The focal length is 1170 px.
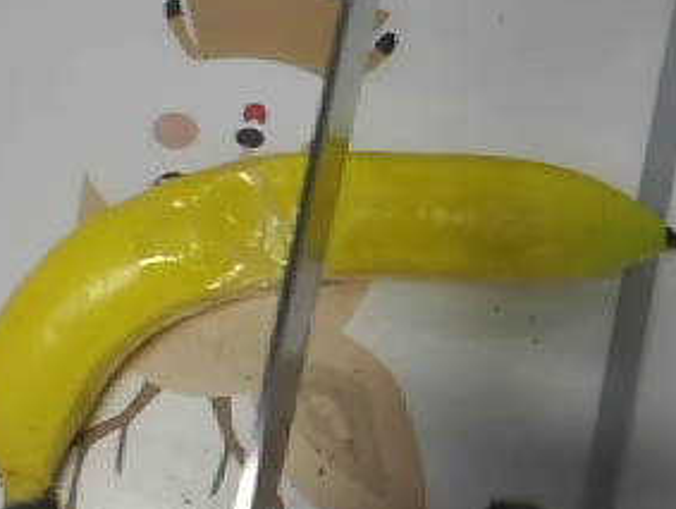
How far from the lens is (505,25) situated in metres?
0.33

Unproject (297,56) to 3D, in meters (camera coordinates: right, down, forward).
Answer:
(-0.011, -0.055, 0.329)

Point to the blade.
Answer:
(299, 292)

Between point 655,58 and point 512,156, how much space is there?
4.6 centimetres

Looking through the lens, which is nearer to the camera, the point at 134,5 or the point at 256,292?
the point at 256,292

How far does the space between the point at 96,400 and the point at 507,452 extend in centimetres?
11.0

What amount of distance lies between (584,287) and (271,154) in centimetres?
9.1

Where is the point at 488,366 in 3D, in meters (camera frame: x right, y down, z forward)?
(0.039, 0.029, 0.310)

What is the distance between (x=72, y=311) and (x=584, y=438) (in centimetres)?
13.4

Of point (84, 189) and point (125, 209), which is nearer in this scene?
point (125, 209)

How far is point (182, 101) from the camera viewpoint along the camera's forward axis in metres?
0.33

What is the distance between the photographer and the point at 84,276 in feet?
0.94

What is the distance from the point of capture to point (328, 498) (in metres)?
0.31

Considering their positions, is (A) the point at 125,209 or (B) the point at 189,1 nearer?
(A) the point at 125,209

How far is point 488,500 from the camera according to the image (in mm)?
305

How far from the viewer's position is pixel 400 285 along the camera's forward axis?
315 mm

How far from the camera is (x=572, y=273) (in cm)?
29.2

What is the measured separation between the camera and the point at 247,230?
11.30 inches
